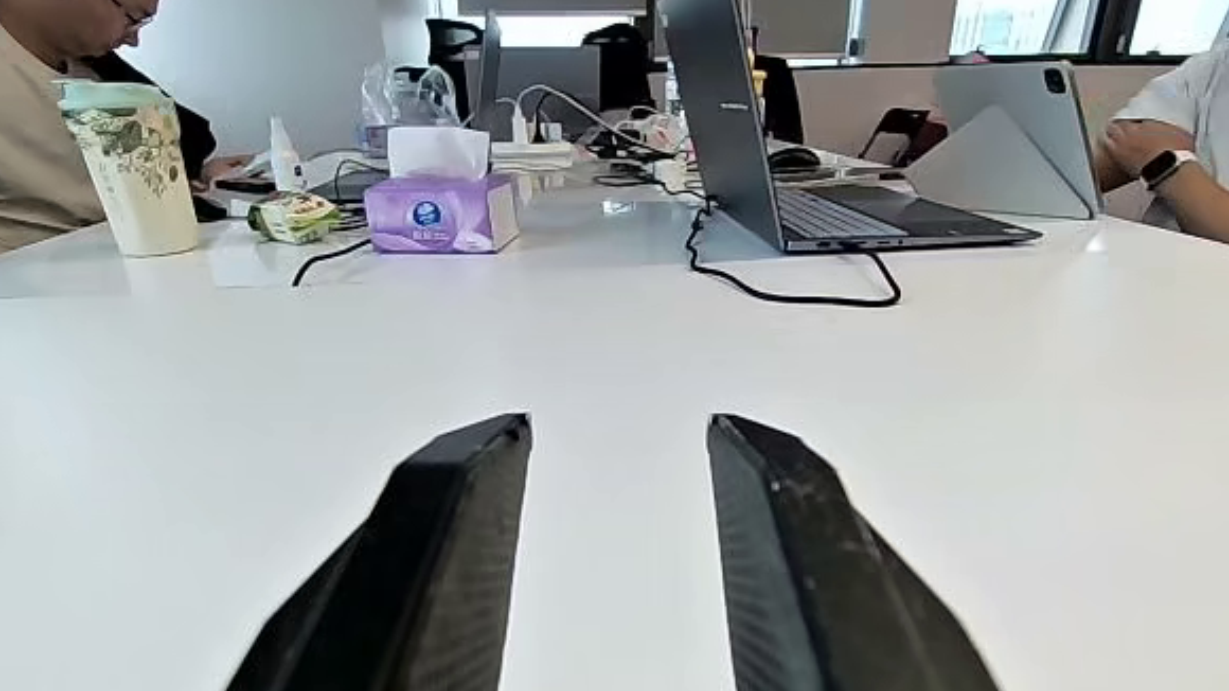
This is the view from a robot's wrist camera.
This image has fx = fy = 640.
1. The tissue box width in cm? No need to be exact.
Close to 7 cm.
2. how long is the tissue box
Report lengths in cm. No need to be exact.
14 cm, roughly.
